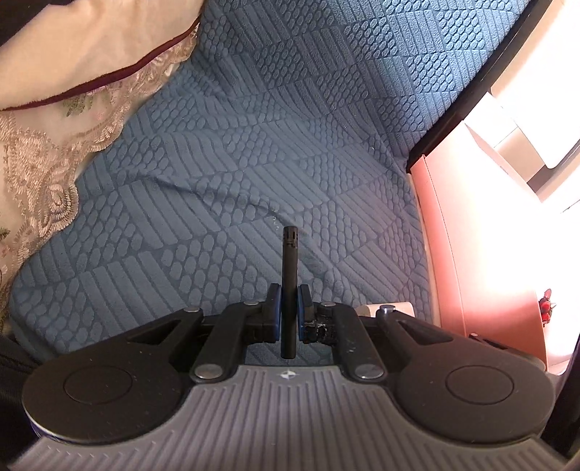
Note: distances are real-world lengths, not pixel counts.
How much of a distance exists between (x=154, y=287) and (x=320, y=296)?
13.4 centimetres

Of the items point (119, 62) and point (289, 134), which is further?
point (289, 134)

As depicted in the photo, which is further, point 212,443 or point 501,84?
point 501,84

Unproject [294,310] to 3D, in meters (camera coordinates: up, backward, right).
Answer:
(-0.039, -0.126, 0.002)

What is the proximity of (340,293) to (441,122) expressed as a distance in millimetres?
293

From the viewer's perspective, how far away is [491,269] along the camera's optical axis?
0.218 metres

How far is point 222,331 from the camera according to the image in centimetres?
7.8

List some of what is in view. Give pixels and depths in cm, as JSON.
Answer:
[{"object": "blue quilted bedspread", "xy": [254, 145], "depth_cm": 28.0}]

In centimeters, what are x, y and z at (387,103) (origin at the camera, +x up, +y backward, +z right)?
(17.9, -34.3, 14.0)

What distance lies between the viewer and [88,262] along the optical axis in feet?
0.527

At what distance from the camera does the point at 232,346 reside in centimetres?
7.0

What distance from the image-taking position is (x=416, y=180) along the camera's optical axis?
0.374 m

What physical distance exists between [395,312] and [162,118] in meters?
0.276

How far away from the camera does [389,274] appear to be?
0.269m

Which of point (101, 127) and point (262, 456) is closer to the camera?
point (262, 456)

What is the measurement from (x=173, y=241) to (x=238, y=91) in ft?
0.727

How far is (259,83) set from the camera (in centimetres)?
32.8

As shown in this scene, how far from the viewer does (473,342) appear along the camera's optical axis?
0.207 ft
